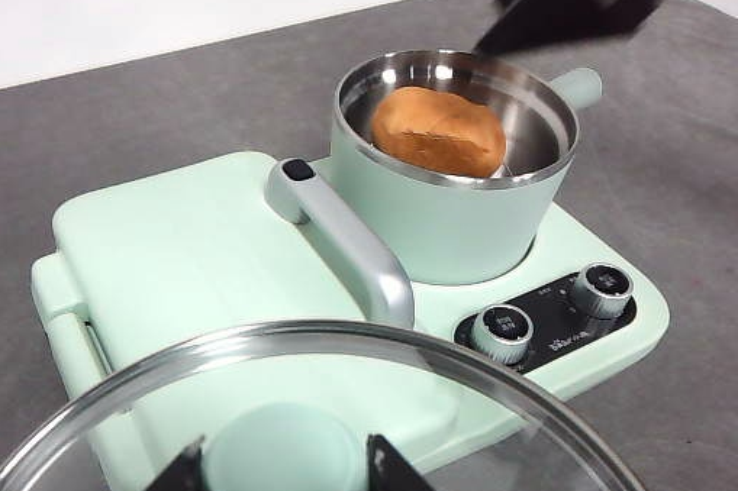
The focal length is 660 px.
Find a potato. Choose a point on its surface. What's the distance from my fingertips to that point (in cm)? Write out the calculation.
Where the fingertips would meet: at (290, 463), depth: about 12.3 cm
Potato: at (445, 133), depth: about 41.9 cm
Ahead = object depth - fingertip depth = 41.9 - 12.3 = 29.6 cm
Right of the fingertips: about 10.1 cm
Down from the fingertips: about -13.9 cm
Distance = sqrt(ahead^2 + right^2 + down^2) = sqrt(29.6^2 + 10.1^2 + (-13.9)^2) = 34.2 cm
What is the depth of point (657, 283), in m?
0.528
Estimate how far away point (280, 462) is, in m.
0.111
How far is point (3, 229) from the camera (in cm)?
54.3
